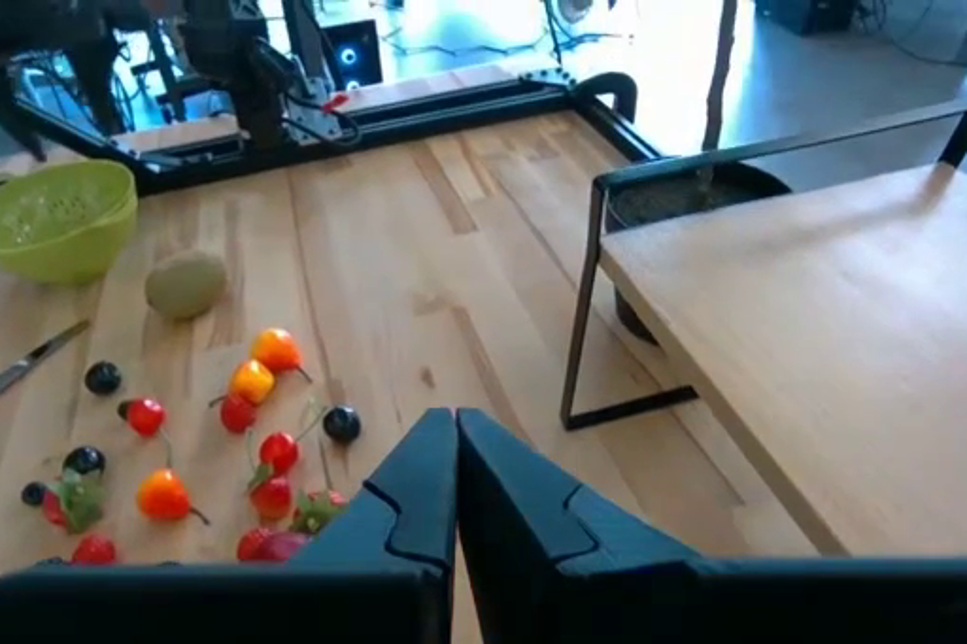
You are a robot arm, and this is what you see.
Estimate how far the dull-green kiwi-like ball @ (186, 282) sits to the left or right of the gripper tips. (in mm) 189mm to the left.
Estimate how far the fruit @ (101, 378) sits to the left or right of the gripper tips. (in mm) 237mm to the left.
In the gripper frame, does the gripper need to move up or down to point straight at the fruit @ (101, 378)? Down.
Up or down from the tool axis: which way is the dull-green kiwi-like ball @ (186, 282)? Down.
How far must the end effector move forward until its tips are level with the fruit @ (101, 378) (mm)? 319mm.
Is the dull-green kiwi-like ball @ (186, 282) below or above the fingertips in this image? Above.
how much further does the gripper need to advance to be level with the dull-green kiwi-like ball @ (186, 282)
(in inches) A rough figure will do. 15in.
